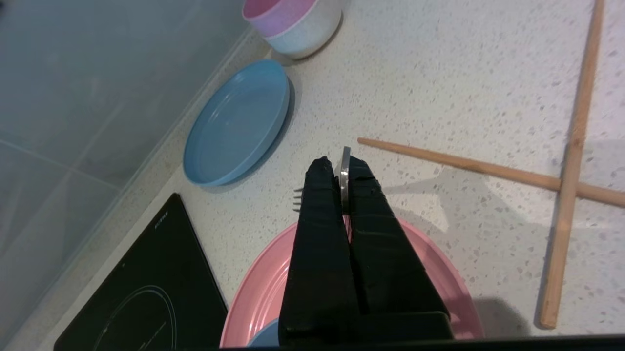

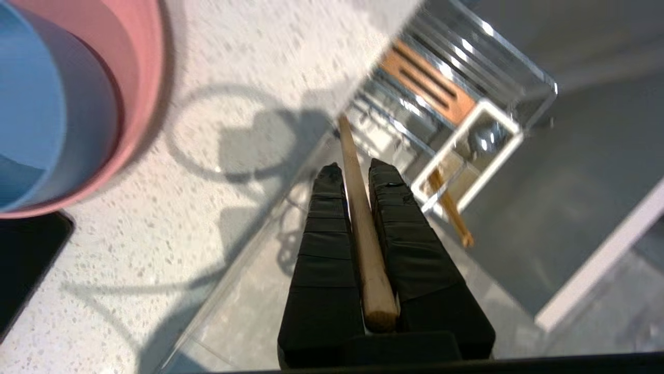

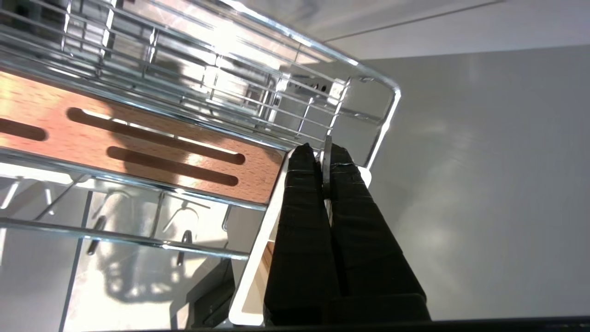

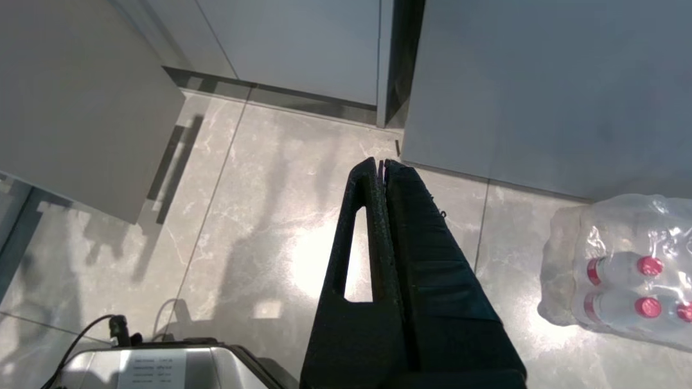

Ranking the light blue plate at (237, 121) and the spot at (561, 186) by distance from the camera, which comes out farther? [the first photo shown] Comparing how far the light blue plate at (237, 121) and the spot at (561, 186) are from the camera, the farther is the light blue plate at (237, 121).
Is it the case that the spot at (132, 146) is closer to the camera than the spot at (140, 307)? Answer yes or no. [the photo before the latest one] Yes
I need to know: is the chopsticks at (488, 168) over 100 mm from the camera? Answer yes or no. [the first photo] Yes
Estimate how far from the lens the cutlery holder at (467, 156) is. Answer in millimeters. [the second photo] The distance from the camera to the cutlery holder at (467, 156) is 469 mm.
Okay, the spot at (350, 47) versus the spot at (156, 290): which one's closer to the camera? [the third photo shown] Weighing the spot at (350, 47) against the spot at (156, 290) for camera distance, the nearer is the spot at (350, 47).
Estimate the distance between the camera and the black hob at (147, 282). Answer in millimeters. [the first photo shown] The distance from the camera to the black hob at (147, 282) is 440 mm.
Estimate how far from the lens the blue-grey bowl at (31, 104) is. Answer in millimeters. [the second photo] The camera is separated from the blue-grey bowl at (31, 104) by 215 mm.
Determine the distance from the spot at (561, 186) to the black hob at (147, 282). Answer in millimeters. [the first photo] A string stretched from the spot at (561, 186) to the black hob at (147, 282) would measure 476 mm.
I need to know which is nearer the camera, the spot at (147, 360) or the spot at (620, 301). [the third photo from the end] Between the spot at (620, 301) and the spot at (147, 360), the nearer to the camera turns out to be the spot at (147, 360).
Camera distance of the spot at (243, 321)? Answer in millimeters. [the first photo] The distance from the camera to the spot at (243, 321) comes out to 279 mm.
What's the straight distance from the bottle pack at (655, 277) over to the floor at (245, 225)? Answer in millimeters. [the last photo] In the real scene, the bottle pack at (655, 277) and the floor at (245, 225) are separated by 786 mm, point to point.
